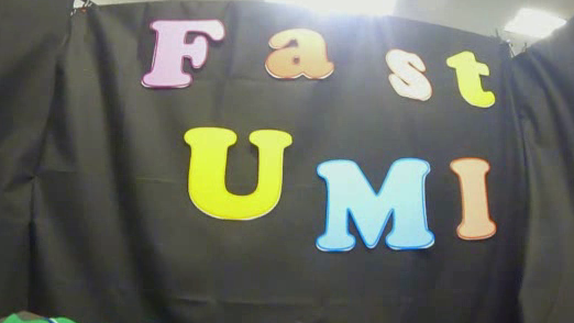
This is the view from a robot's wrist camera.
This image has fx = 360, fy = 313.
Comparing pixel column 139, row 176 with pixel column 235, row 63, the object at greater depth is pixel column 235, row 63.
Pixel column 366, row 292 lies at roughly 95.7 cm from the camera.
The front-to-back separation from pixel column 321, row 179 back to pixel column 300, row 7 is 19.7 cm.
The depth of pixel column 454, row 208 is 105.2 cm.
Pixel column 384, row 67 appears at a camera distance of 118.7 cm.
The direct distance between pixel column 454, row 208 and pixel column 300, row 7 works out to 97.1 cm.
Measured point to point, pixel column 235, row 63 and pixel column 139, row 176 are 53.1 cm apart.
